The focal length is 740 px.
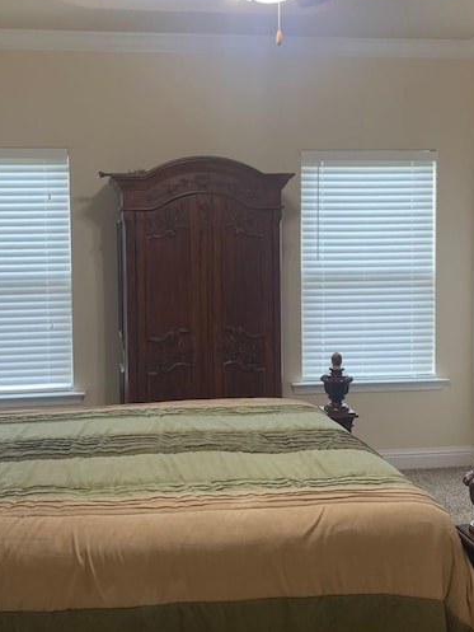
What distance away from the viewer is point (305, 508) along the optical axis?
214cm

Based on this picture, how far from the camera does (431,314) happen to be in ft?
16.6

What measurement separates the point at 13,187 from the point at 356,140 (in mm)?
2208

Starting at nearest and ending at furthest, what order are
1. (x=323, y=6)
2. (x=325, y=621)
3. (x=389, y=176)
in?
(x=325, y=621), (x=323, y=6), (x=389, y=176)

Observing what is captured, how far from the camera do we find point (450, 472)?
16.3ft

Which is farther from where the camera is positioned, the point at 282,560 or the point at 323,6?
the point at 323,6

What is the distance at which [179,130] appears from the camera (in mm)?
4613

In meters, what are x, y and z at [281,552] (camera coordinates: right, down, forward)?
(0.12, 0.63, 2.01)

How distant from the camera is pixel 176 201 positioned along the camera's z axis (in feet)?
13.6

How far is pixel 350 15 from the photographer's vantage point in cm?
420

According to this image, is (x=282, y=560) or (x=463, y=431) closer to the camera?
(x=282, y=560)

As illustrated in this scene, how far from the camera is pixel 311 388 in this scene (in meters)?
4.88

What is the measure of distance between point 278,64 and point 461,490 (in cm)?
287

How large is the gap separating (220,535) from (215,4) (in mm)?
3068

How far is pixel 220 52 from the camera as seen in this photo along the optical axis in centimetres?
461

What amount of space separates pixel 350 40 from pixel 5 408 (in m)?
3.17

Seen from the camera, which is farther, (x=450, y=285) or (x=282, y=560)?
(x=450, y=285)

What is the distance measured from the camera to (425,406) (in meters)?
5.06

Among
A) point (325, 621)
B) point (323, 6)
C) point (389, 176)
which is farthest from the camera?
point (389, 176)

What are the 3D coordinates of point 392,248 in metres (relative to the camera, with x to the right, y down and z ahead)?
(1.03, -0.45, 4.96)

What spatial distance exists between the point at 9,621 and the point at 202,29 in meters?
3.57

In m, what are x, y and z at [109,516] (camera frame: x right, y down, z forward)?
(-0.35, 0.55, 2.06)

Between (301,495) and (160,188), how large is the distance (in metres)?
2.36
